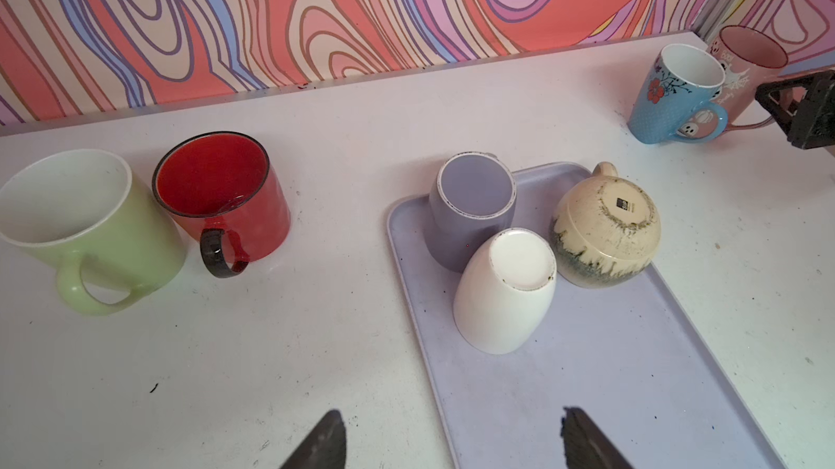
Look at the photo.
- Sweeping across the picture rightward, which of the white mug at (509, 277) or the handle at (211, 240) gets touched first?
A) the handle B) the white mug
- A
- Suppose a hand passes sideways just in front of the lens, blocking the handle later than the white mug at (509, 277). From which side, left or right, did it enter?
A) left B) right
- B
